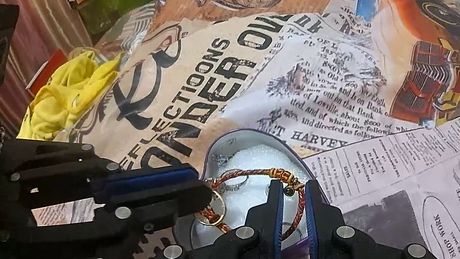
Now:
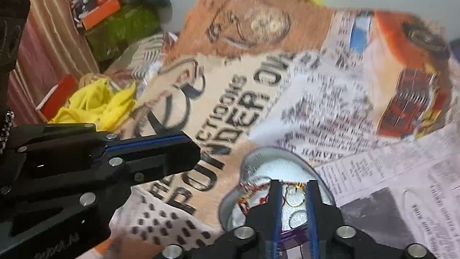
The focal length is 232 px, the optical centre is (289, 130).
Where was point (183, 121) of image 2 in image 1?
[152, 94]
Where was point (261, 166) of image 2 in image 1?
[236, 154]
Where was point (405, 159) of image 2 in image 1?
[426, 152]
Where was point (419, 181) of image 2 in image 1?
[444, 184]
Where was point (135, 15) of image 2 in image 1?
out of view
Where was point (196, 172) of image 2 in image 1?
[157, 159]
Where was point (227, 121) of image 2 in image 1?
[201, 94]
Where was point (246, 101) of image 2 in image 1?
[226, 68]
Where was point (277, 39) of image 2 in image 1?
[273, 1]
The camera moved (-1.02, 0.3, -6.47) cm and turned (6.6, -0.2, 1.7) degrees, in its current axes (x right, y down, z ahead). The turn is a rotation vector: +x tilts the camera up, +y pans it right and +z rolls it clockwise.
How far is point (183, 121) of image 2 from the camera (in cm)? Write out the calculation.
In image 1: (152, 94)
Lens distortion: too large to triangulate
Depth ≈ 29.7 cm
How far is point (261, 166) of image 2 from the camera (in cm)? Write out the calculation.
In image 1: (236, 154)
Lens distortion: small
With the camera's turn undone = (236, 154) rotated by (-6.6, 0.2, -1.7) degrees = (237, 183)
Parallax in x = 237 - 261 = -24 px
Pixels from centre = 237 - 289 = -52 px
Depth = (focal length × move right - pixels from centre × move ahead) / parallax = (232 × (-1.02) - (-52) × (-6.47)) / (-24) = (-236.64 - 336.44) / (-24) = -573.08 / (-24) = 23.9 cm
